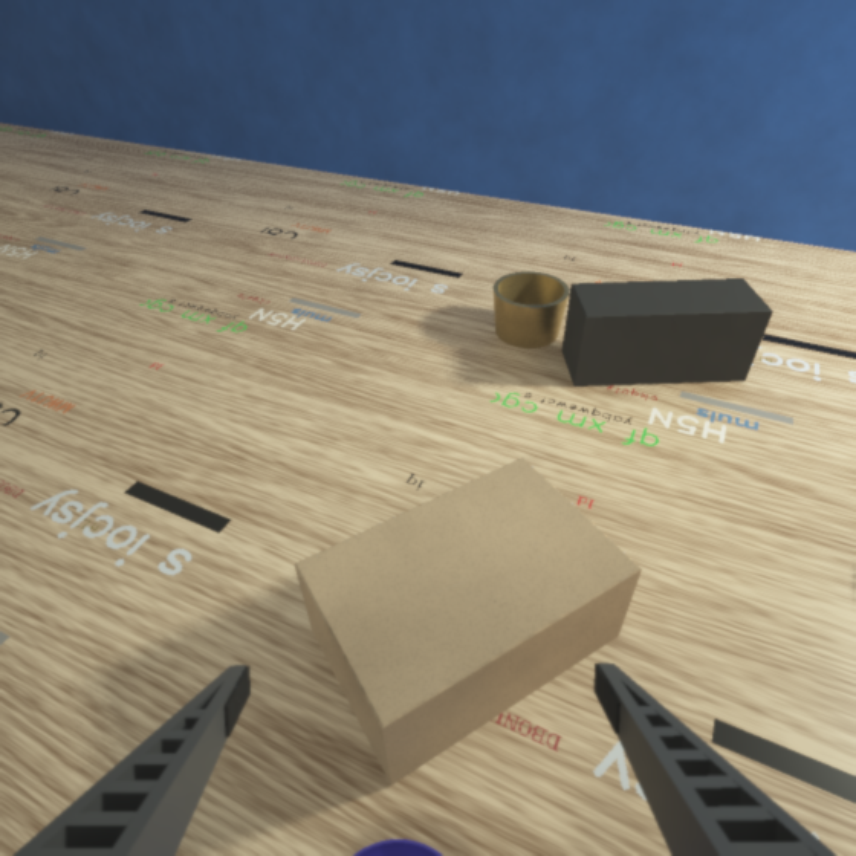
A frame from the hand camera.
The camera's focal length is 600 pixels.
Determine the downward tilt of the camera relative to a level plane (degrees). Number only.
41
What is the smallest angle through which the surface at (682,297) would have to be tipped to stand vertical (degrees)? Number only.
90
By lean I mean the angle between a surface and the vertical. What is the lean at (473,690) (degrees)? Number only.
0
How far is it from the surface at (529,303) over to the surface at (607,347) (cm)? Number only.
11
